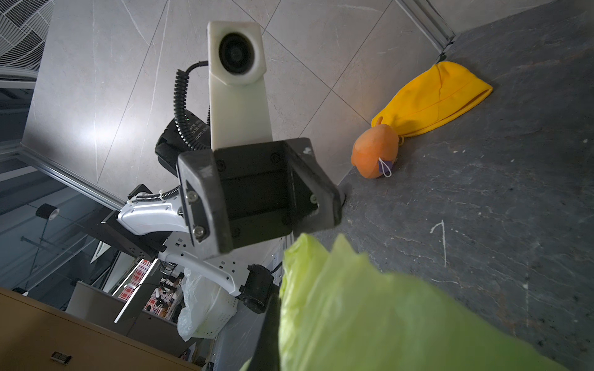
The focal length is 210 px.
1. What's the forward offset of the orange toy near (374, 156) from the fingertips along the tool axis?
36.7 cm.
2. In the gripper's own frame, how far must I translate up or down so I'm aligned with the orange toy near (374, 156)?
6.0 cm down.
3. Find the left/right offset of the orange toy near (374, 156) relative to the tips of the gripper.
18.5 cm right.
